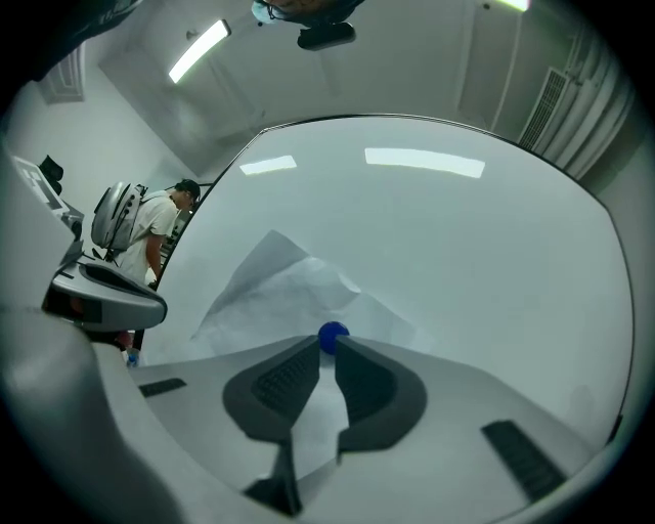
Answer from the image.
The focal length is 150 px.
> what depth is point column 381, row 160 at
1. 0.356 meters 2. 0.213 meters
2
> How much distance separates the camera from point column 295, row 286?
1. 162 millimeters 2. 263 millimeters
1
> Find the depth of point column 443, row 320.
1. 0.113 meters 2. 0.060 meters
1
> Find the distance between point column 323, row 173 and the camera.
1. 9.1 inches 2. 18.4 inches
1
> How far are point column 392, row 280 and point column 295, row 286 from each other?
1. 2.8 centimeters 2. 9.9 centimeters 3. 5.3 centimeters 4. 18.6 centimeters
2
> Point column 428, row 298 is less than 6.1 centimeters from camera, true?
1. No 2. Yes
1
